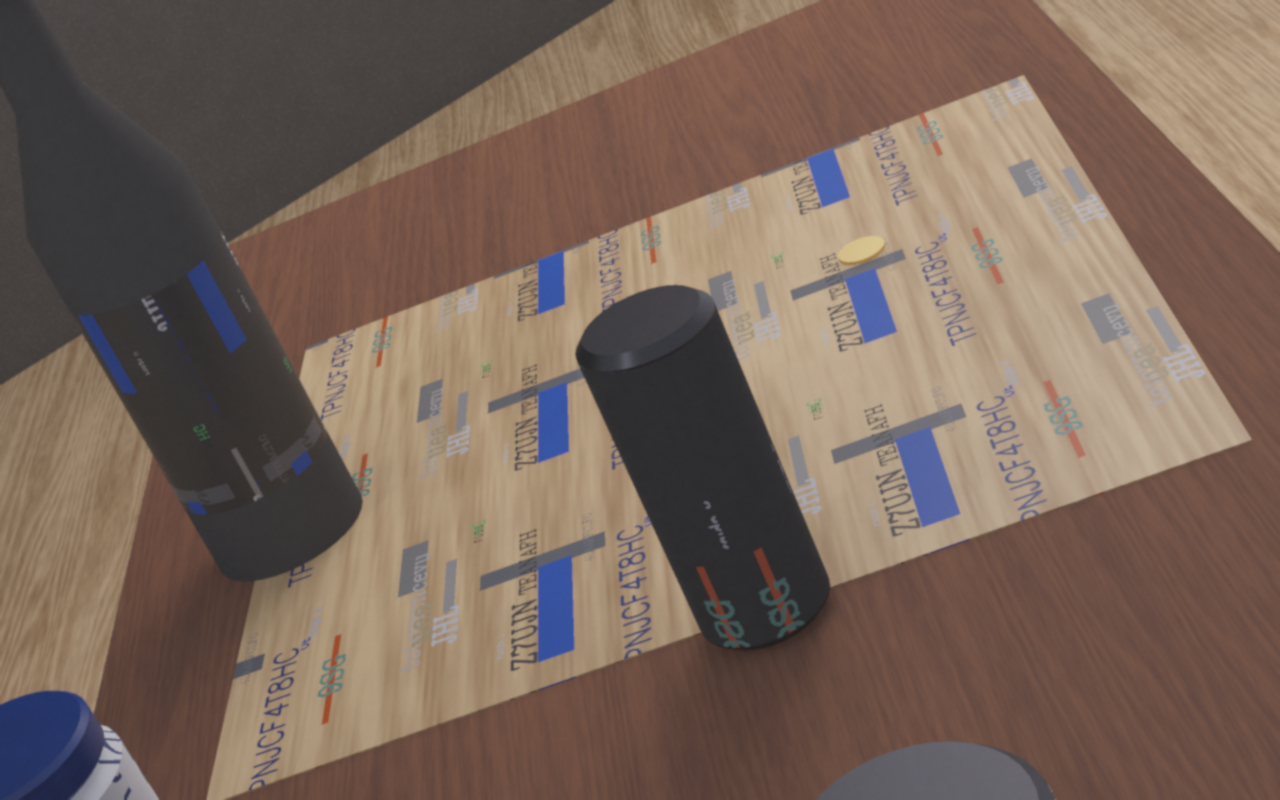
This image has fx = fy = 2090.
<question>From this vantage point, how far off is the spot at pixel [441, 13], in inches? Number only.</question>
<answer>136.8</answer>
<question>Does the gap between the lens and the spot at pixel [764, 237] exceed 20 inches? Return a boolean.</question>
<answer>True</answer>
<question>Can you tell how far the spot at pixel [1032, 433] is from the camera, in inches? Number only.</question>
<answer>32.8</answer>
